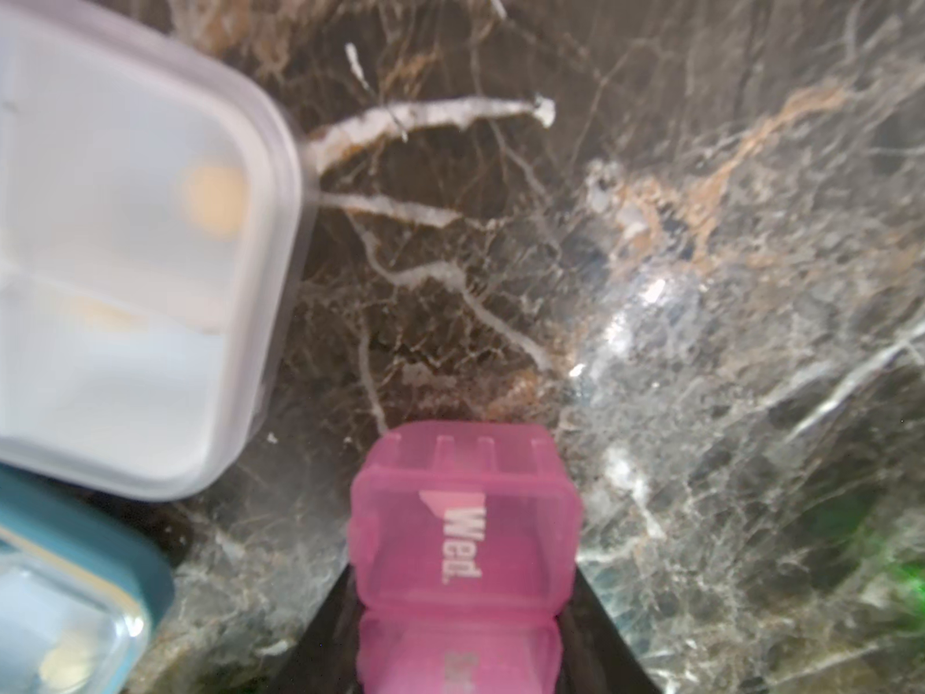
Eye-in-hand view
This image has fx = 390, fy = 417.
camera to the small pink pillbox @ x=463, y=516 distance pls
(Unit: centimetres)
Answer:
7 centimetres
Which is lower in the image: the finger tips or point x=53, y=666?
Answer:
Point x=53, y=666
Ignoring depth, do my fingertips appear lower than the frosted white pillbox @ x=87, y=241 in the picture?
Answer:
Yes
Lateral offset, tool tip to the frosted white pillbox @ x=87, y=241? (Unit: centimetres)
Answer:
Left: 6 centimetres
